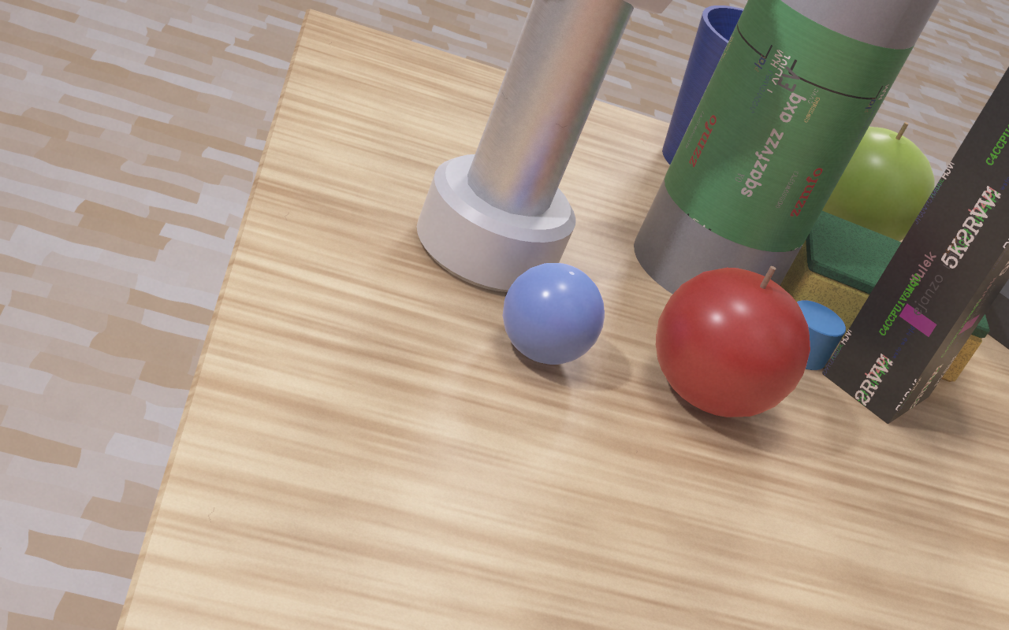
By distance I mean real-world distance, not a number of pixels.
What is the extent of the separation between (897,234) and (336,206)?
12.73 inches

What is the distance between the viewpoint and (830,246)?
0.662 meters

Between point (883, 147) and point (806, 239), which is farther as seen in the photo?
point (883, 147)

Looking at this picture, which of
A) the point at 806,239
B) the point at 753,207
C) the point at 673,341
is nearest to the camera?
the point at 673,341

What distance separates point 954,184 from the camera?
56.6cm

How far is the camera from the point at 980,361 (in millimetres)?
697

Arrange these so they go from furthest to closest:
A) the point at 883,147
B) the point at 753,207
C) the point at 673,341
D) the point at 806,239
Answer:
1. the point at 883,147
2. the point at 806,239
3. the point at 753,207
4. the point at 673,341

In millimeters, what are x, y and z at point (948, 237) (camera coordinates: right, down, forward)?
(194, -34, 573)

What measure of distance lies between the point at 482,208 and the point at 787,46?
151mm

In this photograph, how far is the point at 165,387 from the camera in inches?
64.11

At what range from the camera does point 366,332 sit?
53.4cm

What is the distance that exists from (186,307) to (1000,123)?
1.378m

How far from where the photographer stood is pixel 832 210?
732mm

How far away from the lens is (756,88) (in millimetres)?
587

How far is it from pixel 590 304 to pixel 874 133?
278 mm

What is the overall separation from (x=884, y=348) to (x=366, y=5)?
7.661 feet

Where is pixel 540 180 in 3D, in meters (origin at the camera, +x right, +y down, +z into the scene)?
(0.016, -0.059, 0.573)

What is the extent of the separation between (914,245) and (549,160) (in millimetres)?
168

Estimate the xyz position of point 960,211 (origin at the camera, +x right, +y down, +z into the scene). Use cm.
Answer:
(19.7, -4.5, 56.7)

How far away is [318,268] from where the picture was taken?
0.559m

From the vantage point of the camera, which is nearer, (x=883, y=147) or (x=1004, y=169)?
(x=1004, y=169)

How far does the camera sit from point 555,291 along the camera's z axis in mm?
532
